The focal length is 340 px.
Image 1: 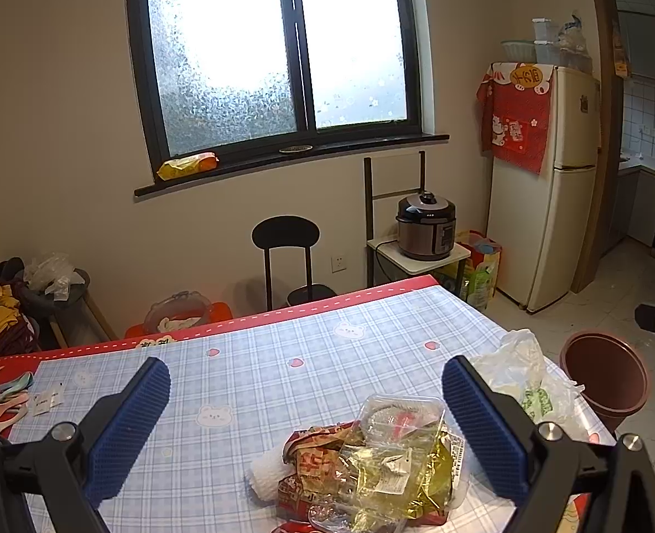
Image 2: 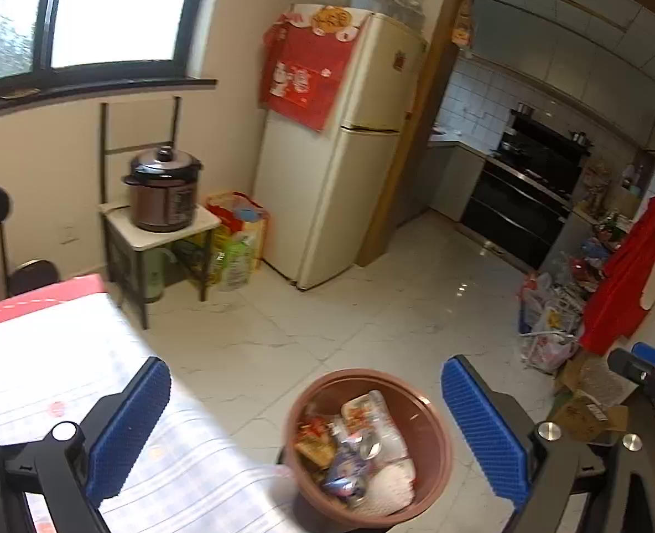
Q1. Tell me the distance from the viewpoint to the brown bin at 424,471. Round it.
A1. I'd estimate 0.5m.

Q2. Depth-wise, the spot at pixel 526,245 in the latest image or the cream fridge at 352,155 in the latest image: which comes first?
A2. Closer: the cream fridge at 352,155 in the latest image

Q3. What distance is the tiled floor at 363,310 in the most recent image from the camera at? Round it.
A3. Approximately 1.8m.

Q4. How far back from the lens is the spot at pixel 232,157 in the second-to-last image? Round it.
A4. The camera is 1.4m from the spot at pixel 232,157 in the second-to-last image.

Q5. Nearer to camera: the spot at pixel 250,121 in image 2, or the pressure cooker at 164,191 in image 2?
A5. Going with the pressure cooker at 164,191 in image 2.

